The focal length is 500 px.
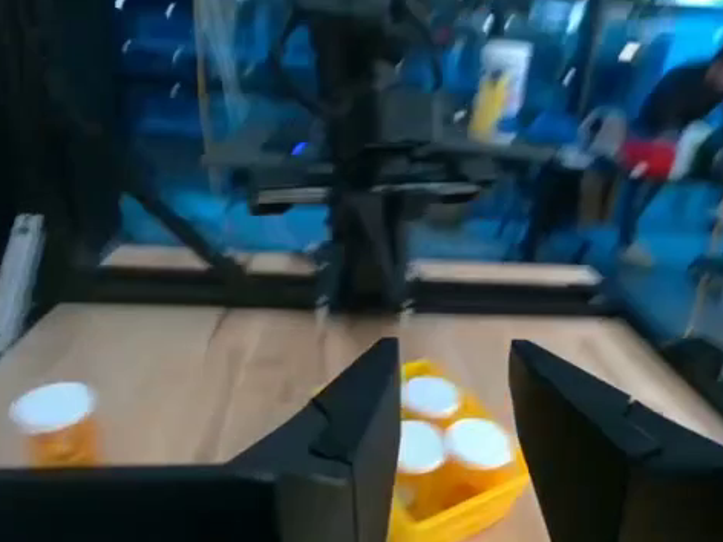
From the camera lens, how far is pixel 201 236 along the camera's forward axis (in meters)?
0.598

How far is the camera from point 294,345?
0.568 metres

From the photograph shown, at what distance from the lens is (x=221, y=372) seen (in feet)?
1.685

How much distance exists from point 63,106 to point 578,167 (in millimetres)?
2172

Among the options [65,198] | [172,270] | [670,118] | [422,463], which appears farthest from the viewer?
[670,118]

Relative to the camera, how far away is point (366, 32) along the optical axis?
32.7 centimetres

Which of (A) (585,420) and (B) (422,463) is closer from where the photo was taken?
(A) (585,420)

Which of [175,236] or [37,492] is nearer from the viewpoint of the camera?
[37,492]

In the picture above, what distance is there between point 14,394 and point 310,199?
328 mm

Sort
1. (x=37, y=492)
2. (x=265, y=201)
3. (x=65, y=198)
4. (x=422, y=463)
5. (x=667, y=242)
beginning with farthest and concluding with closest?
1. (x=667, y=242)
2. (x=65, y=198)
3. (x=265, y=201)
4. (x=422, y=463)
5. (x=37, y=492)

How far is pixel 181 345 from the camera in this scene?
55.3 cm

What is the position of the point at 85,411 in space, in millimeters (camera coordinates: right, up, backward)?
(-190, -97, -362)

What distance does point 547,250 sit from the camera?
11.042 feet

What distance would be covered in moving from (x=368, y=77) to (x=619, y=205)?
3.335 meters

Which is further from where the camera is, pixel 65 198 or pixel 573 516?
pixel 65 198

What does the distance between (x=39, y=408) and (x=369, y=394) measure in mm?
363

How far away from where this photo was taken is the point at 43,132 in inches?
21.50

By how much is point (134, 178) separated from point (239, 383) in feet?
0.845

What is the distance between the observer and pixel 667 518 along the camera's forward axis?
1.88 inches

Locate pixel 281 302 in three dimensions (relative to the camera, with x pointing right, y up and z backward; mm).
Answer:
(-100, -40, -640)

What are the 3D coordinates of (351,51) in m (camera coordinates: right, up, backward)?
(-0.006, 0.147, -0.334)

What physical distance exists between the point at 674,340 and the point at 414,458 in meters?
0.429

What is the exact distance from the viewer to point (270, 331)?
58.9 centimetres
